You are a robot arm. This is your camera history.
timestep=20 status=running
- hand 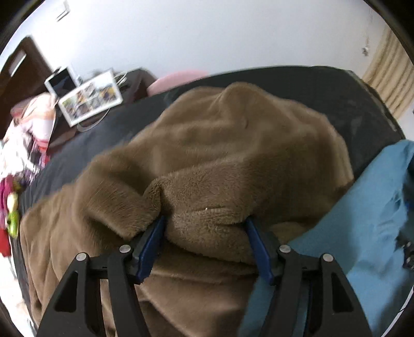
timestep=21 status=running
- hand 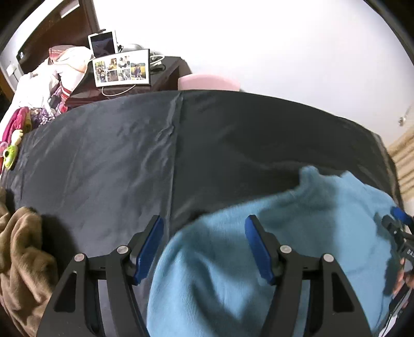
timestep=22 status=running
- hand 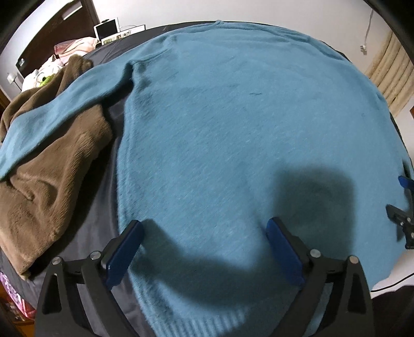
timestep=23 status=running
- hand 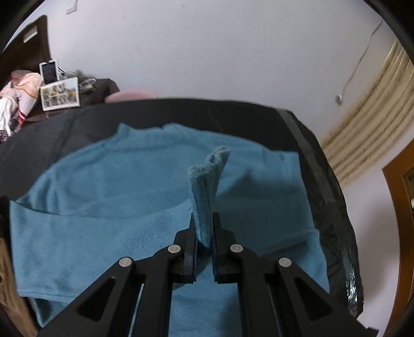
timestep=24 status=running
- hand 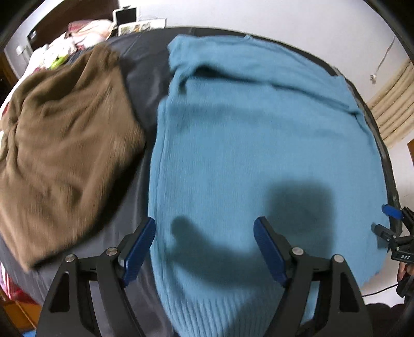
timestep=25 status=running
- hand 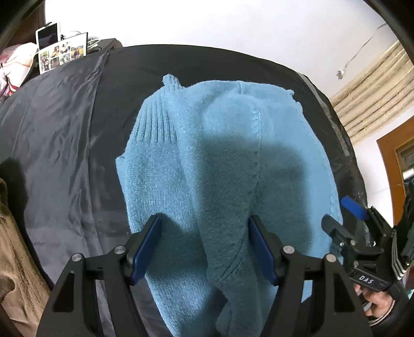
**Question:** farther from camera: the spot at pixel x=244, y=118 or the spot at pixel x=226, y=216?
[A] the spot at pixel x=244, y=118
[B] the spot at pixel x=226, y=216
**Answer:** [A] the spot at pixel x=244, y=118

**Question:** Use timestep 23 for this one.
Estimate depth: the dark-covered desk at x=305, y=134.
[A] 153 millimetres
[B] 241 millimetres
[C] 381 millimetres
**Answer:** [C] 381 millimetres

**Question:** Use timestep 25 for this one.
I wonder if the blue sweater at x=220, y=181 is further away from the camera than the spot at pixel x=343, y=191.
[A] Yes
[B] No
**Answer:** [B] No

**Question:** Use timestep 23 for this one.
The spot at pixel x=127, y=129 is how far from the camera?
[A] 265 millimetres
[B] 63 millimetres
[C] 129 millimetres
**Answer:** [A] 265 millimetres

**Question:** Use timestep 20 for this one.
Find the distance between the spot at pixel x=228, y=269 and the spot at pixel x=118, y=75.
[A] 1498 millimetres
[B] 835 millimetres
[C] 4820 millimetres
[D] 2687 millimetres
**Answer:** [B] 835 millimetres

